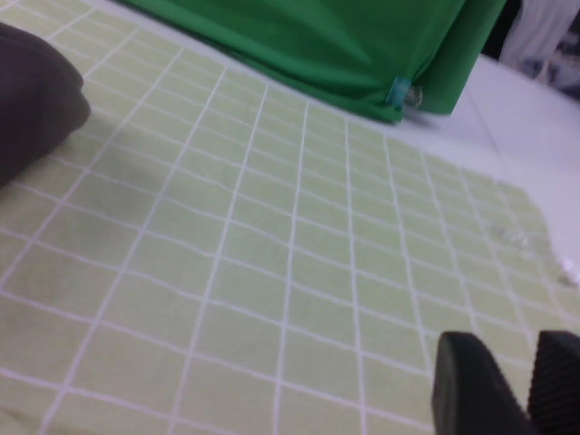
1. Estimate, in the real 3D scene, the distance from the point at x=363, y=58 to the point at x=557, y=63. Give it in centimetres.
Just about 109.7 cm.
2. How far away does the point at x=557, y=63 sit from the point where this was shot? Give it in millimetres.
The camera is 1489 mm from the point at x=557, y=63.
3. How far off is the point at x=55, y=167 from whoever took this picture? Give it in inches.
The depth is 14.0 in.
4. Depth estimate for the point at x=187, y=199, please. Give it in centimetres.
Around 38.6 cm.
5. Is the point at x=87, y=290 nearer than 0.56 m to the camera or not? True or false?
true
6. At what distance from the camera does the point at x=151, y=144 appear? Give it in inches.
It's 16.7 in away.
